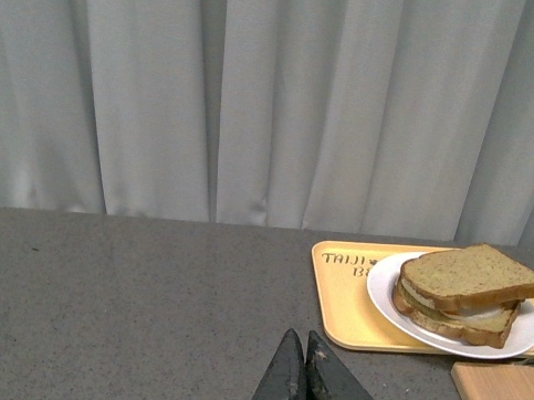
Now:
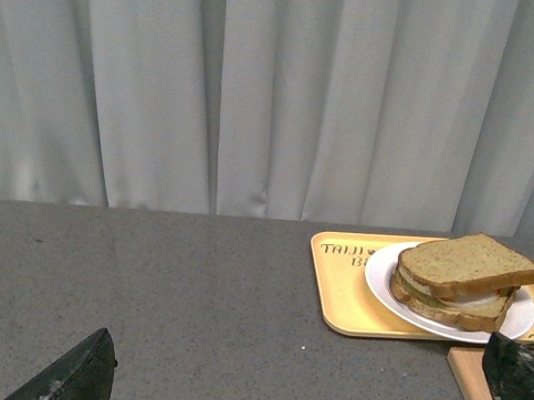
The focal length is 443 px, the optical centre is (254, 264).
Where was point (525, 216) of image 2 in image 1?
[529, 225]
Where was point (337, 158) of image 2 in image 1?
[339, 166]
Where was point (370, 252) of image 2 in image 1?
[372, 262]
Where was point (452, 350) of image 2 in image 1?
[456, 365]
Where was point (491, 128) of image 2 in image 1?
[495, 137]
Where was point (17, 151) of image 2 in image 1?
[14, 158]
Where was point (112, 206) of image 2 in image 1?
[110, 213]
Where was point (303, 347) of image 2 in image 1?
hidden
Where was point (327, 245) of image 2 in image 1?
[328, 255]
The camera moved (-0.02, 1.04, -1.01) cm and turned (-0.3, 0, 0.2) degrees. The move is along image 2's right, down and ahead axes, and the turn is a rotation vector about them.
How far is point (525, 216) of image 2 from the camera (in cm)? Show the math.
Same point in image 1: (529, 225)
Lens distortion: small
Without the rotation = (529, 225) rotated by (0.3, 0, -0.2) degrees = (529, 222)
Shift in y = 222 − 216 = 6 px, too small to triangulate
Estimated depth ≈ 74.4 cm
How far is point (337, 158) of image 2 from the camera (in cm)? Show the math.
Same point in image 1: (339, 166)
Lens distortion: small
Without the rotation = (339, 166) rotated by (0.3, 0, -0.2) degrees = (339, 163)
Shift in y = 163 − 158 = 5 px, too small to triangulate
Estimated depth ≈ 68.0 cm
